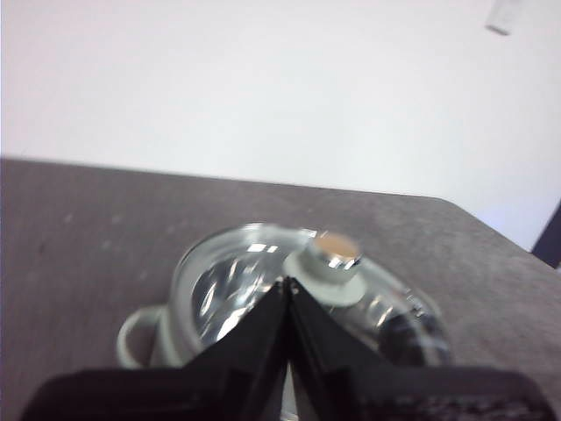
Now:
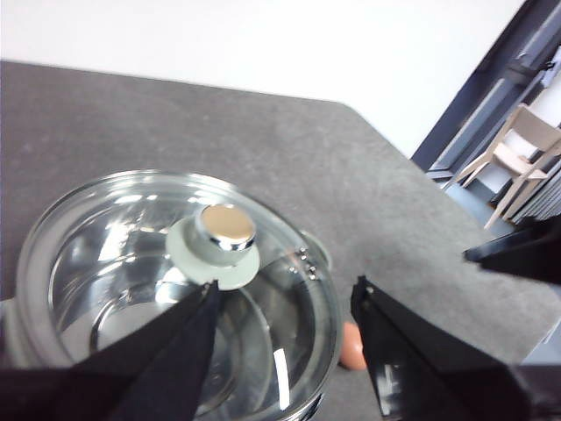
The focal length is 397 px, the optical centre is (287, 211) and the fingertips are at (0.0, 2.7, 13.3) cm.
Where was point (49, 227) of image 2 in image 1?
[191, 262]
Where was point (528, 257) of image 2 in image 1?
out of view
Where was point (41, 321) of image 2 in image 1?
[187, 322]
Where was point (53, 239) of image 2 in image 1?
[194, 270]
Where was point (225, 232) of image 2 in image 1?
[334, 251]
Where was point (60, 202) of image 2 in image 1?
[198, 244]
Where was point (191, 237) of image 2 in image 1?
[305, 261]
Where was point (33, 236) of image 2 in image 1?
[179, 268]
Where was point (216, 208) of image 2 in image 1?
[325, 238]
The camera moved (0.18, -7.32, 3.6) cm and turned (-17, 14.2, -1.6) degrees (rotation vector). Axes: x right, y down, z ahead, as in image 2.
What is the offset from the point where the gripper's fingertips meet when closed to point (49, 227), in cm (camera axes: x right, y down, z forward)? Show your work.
In image 1: (191, 262)
Lens distortion: small
Without the rotation = (191, 262) rotated by (17, -14.2, 1.6) degrees = (76, 137)
Shift in y = 137 - 227 = -90 px
Pixels from centre = 137 - 211 = -74 px
Depth = (focal length · move down - pixels from centre · move ahead) / shift = (397 · (-7.32) - (-74) · 3.6) / (-90) = (-2906.04 - (-266.4)) / (-90) = -2639.64 / (-90) = 29.3 cm
Right of the camera ≈ -17.4 cm
Down from the camera ≈ 1.2 cm
From the fingertips = (right, down, depth) - fingertips = (-17.4, 1.2, 29.3) - (0.0, 2.7, 13.3) = (-17.4, -1.5, 16.0) cm
Between the fingers? no
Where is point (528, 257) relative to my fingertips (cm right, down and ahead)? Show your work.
In image 1: out of view, so can't triangulate
Depth ≈ 31.3 cm
Right of the camera ≈ 18.8 cm
Down from the camera ≈ 3.6 cm
From the fingertips = (right, down, depth) - fingertips = (18.8, 3.6, 31.3) - (0.0, 2.7, 13.3) = (18.8, 0.9, 18.0) cm
Between the fingers? no
